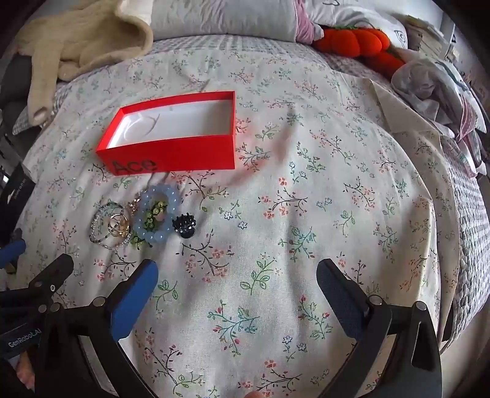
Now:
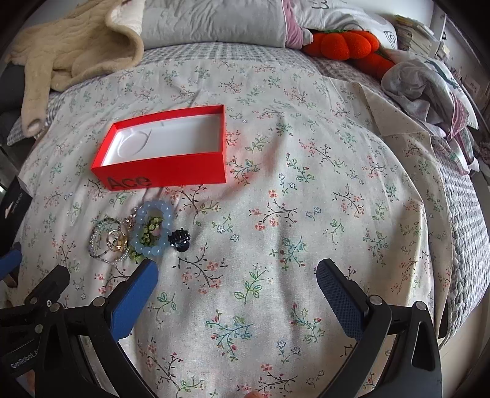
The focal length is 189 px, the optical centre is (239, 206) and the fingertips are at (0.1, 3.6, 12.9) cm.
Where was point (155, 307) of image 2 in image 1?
[155, 295]
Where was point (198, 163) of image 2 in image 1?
[207, 146]
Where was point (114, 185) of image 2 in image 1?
[119, 169]
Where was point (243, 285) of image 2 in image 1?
[249, 275]
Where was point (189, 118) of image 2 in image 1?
[199, 103]
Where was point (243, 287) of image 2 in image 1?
[250, 277]
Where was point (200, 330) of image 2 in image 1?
[202, 322]
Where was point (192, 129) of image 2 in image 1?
[201, 114]
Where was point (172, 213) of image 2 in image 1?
[178, 198]
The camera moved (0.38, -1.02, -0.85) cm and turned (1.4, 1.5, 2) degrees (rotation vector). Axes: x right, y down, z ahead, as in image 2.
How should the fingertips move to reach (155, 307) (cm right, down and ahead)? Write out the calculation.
In image 1: (155, 295)
Lens distortion: too large to triangulate
Estimated depth ≈ 15.8 cm
Right of the camera ≈ -8.6 cm
Down from the camera ≈ 10.2 cm
Offset = (right, down, depth) − fingertips = (-8.6, 10.2, 15.8) − (0.1, 3.6, 12.9) = (-8.7, 6.6, 2.9) cm
Between the fingers? no
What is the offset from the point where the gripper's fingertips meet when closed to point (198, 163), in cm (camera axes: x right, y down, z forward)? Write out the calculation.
In image 1: (207, 146)
Lens distortion: too large to triangulate
Estimated depth ≈ 20.1 cm
Right of the camera ≈ -4.5 cm
Down from the camera ≈ -4.9 cm
Offset = (right, down, depth) − fingertips = (-4.5, -4.9, 20.1) − (0.1, 3.6, 12.9) = (-4.6, -8.5, 7.2) cm
Between the fingers? no
